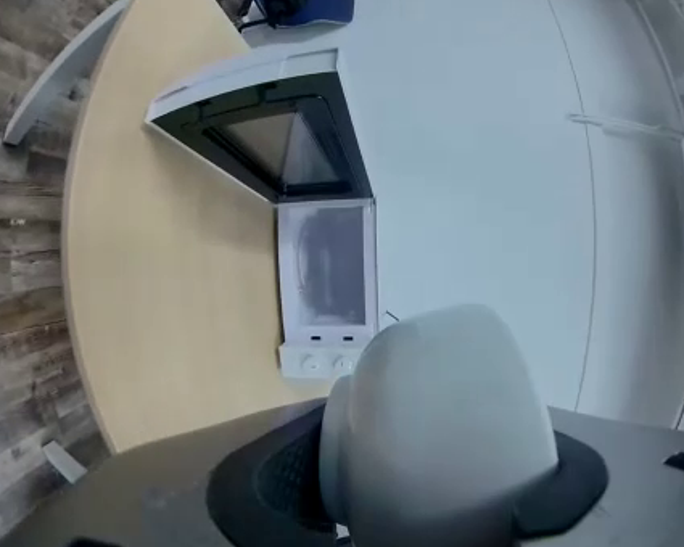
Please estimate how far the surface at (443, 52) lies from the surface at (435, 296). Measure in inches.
49.3
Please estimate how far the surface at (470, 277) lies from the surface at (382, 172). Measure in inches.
24.5
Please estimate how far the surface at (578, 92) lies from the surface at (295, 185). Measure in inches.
62.7
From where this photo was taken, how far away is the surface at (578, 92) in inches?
29.1
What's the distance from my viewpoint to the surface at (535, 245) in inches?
35.2
